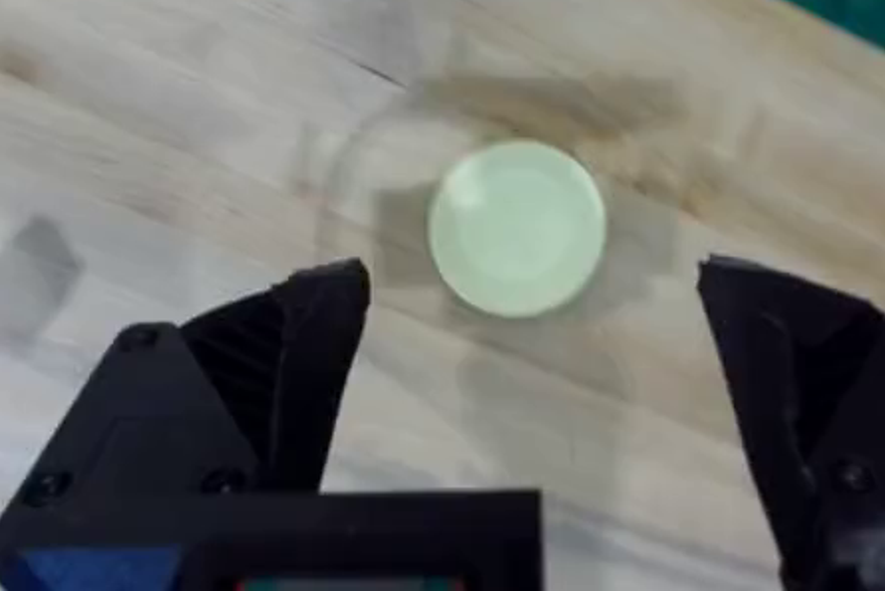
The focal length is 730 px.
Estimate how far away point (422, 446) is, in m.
0.48
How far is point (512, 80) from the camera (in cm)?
46.3
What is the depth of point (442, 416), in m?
0.48
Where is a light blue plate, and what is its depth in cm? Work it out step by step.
Pixel: (516, 209)
Endpoints: (430, 229), (605, 229)
Size in the image = 605 - 430 = 175 px
Physical size ≈ 11.3 cm
Depth = focal length · physical size / size in the image = 730 · 11.3 / 175 = 47.1 cm
